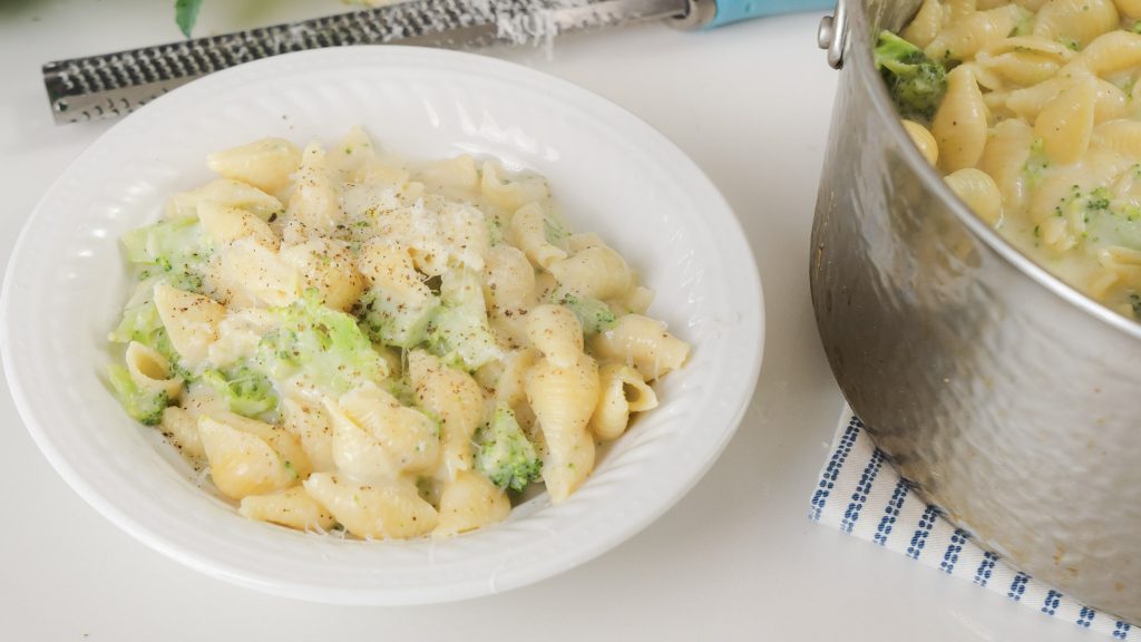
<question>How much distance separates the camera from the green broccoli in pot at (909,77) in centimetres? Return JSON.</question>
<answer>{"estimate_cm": 49.8}</answer>
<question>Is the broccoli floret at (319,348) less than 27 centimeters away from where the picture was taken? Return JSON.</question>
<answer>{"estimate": false}</answer>
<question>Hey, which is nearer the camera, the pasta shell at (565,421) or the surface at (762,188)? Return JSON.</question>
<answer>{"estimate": "pasta shell at (565,421)"}</answer>
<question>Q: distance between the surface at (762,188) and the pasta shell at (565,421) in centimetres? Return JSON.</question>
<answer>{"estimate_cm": 16.0}</answer>
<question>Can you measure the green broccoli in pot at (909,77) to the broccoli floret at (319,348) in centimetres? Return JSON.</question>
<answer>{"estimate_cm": 18.7}</answer>
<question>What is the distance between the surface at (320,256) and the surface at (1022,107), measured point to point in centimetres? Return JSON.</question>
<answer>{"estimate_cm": 20.8}</answer>
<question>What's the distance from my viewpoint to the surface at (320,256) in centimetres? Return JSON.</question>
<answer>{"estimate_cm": 49.1}</answer>
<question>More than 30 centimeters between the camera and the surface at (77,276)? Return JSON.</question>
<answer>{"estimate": true}</answer>
